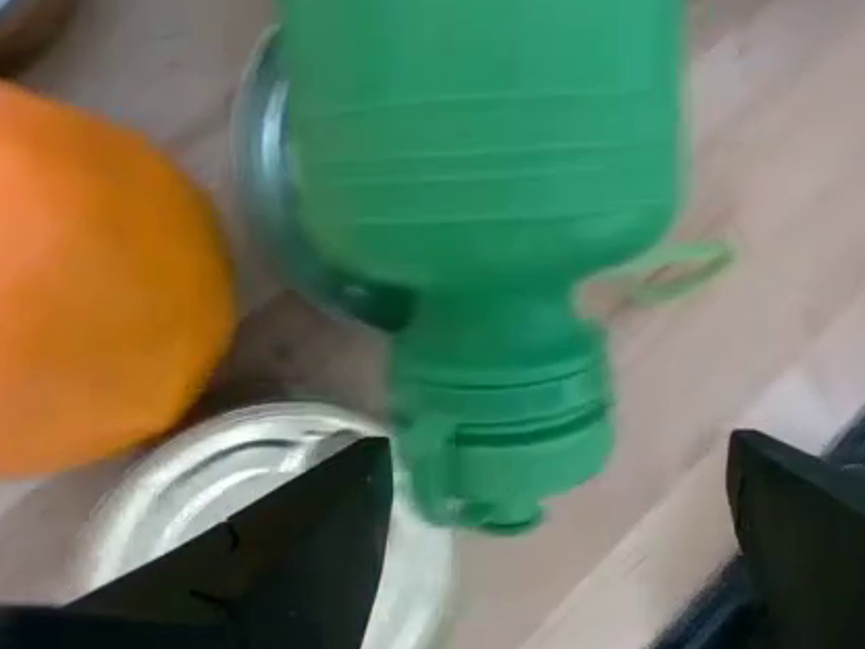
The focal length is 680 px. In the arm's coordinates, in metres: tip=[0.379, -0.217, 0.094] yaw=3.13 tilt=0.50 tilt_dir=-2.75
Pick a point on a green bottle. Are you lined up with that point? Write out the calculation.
Green bottle: pixel (481, 67)
Going straight down, the gripper lands at: (544, 448)
Error right in the image ≈ -0.016 m
Error up in the image ≈ 0.057 m
Image right, in the arm's axes = (cos(yaw), sin(yaw)) = (cos(3.13), sin(3.13)) = (-1.000, 0.012)
Image up, in the arm's axes = (-sin(yaw), cos(yaw)) = (-0.012, -1.000)
Move = error right * image right + error up * image up = -0.016 * (-1.000, 0.012) + 0.057 * (-0.012, -1.000) = (0.015, -0.057) m
Goal = tip + move = (0.379, -0.217) + (0.015, -0.057) = (0.394, -0.274) m
Length of the move = sqrt(0.015^2 + (-0.057)^2) = 0.059 m
Lined up (within 0.02 m)? 0.059 >= 0.02, so no
